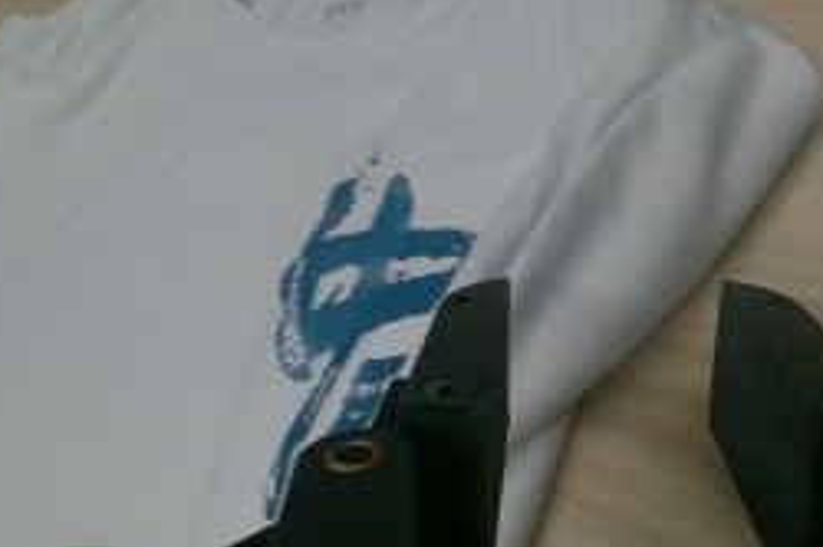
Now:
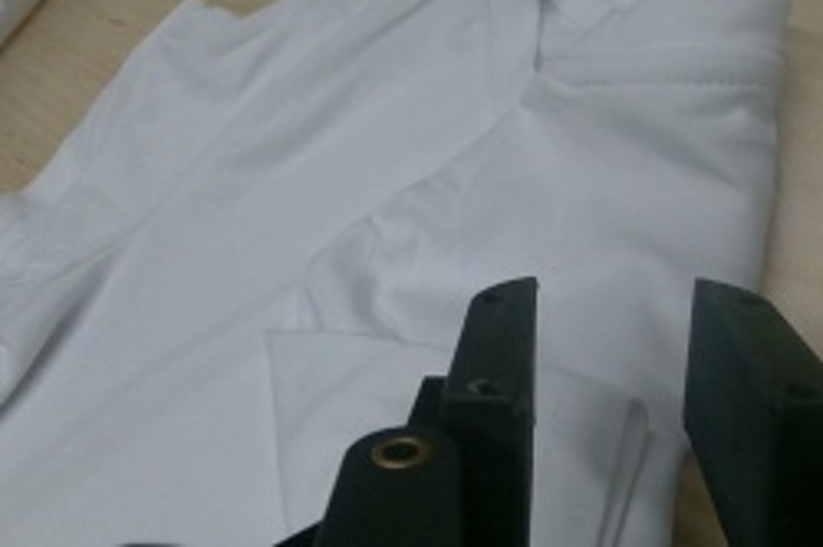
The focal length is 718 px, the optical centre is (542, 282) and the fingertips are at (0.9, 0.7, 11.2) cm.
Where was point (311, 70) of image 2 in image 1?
[92, 42]
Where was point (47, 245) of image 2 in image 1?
out of view
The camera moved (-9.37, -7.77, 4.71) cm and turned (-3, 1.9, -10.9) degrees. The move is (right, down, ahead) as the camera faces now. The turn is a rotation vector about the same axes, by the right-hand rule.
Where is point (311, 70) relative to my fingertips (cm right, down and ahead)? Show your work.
Match in image 1: (92, 42)
Lens distortion: small
Corrected for the turn = (92, 42) rotated by (3, -1.9, 10.9) degrees = (108, -93)
Shift in x = 108 - 311 = -203 px
Pixels from centre = 108 - 542 = -434 px
Depth = (focal length · move right - pixels from centre · move ahead) / shift = (718 · (-9.37) - (-434) · 4.71) / (-203) = (-6727.66 - (-2044.14)) / (-203) = -4683.52 / (-203) = 23.1 cm
Right of the camera = (x - centre x) · depth / focal length = (311 - 542) · 23.1 / 718 = -7.4 cm
Down from the camera = (y - centre y) · depth / focal length = (70 - 282) · 23.1 / 718 = -6.8 cm
From the fingertips = (right, down, depth) - fingertips = (-7.4, -6.8, 23.1) - (0.9, 0.7, 11.2) = (-8.3, -7.5, 11.9) cm
If I closed now, would that point be between the fingertips? no
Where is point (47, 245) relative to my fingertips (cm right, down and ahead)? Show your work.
Match in image 1: out of view, so can't triangulate
Depth by eye ≈ 23.9 cm
Right of the camera = (x - centre x) · depth / focal length = (47 - 542) · 23.9 / 718 = -16.5 cm
Down from the camera = (y - centre y) · depth / focal length = (245 - 282) · 23.9 / 718 = -1.2 cm
From the fingertips = (right, down, depth) - fingertips = (-16.5, -1.2, 23.9) - (0.9, 0.7, 11.2) = (-17.4, -1.9, 12.7) cm
If I closed now, would that point be between the fingertips? no
